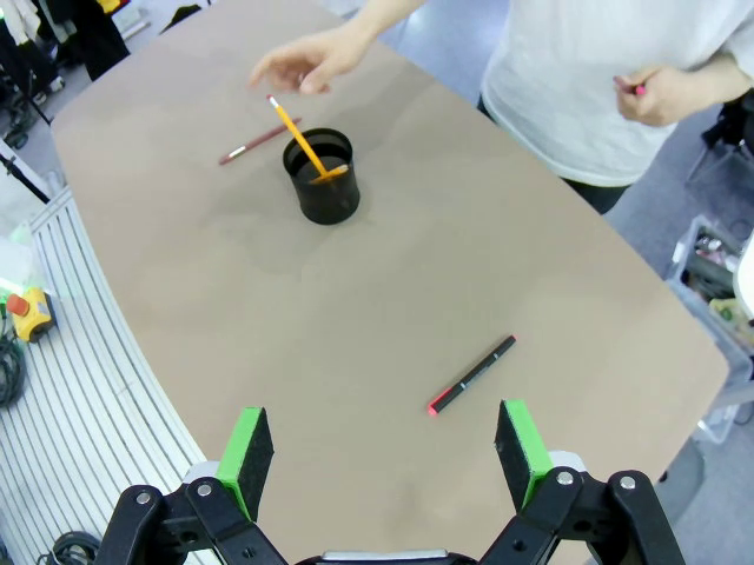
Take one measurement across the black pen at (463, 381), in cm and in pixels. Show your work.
Physical size ≈ 13.2 cm
Opposite edges: (429, 412), (514, 337)
Size in pixels = √((514 − 429)² + (412 − 337)²) = 113 px
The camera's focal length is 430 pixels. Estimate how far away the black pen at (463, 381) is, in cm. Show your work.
Distance = focal length × physical size ÷ size in pixels = 430 × 13.2 ÷ 113 = 50.2 cm
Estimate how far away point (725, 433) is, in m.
1.204
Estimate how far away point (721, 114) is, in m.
1.588
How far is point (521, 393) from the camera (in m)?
0.470
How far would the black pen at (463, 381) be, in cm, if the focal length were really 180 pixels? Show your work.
Distance = focal length × physical size ÷ size in pixels = 180 × 13.2 ÷ 113 = 21.0 cm
